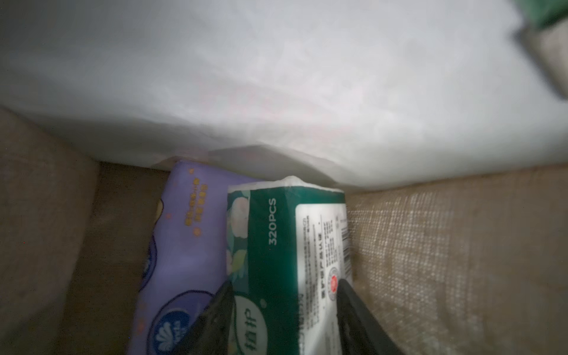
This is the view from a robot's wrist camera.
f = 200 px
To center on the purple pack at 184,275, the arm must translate left.
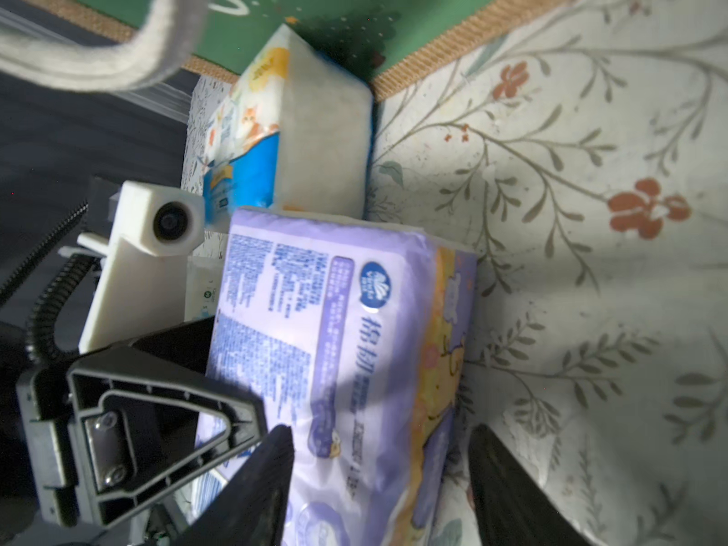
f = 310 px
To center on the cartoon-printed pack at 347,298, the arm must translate left.
